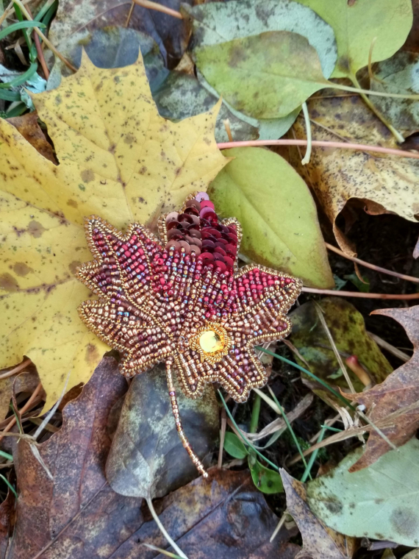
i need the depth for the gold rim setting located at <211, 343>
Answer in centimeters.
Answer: ~19.0 centimeters
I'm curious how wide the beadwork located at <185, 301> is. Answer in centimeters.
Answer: ~6.2 centimeters
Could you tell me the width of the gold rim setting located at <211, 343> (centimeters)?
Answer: ~1.1 centimeters
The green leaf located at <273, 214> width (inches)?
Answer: ~1.0 inches
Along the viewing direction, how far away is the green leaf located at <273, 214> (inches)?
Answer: ~7.8 inches
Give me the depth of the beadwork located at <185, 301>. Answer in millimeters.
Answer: ~189 millimeters
